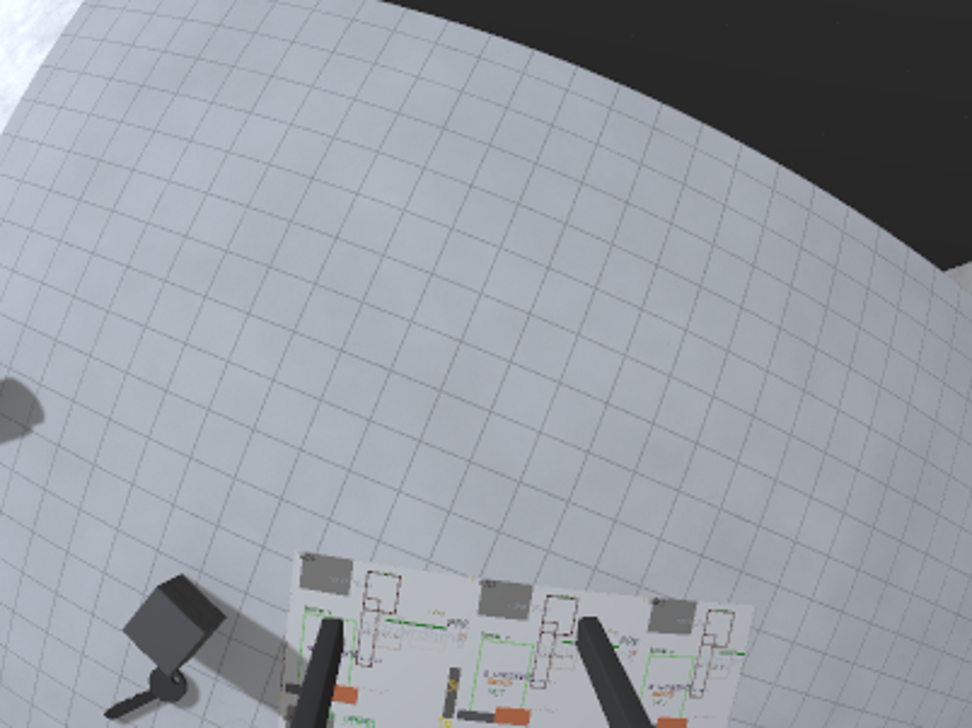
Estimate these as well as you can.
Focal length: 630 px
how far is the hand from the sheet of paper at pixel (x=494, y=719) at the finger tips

5 inches

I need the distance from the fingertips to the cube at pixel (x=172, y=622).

5 inches

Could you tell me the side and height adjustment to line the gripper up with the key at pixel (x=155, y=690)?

Left 5 inches, down 3 inches

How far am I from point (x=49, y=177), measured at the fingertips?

12 inches

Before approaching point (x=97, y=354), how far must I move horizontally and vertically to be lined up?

Left 6 inches, up 3 inches

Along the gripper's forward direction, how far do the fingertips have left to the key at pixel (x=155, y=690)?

3 inches

